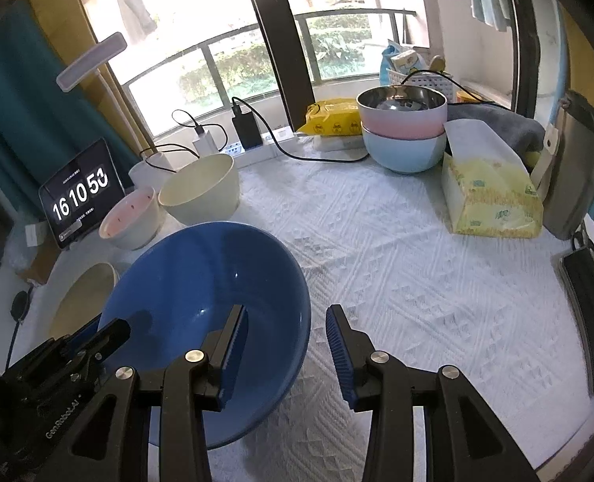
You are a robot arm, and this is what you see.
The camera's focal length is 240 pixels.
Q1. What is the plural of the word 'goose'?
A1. Geese

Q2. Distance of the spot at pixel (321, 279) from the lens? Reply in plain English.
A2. Roughly 23.1 cm.

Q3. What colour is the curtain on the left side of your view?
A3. Dark teal

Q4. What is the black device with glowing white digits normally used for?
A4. It is normally used for showing the time.

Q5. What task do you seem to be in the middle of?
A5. I seem to be handling the bowls on the table, perhaps to stack or tidy them.

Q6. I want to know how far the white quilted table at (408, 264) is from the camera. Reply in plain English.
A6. Roughly 21.5 cm.

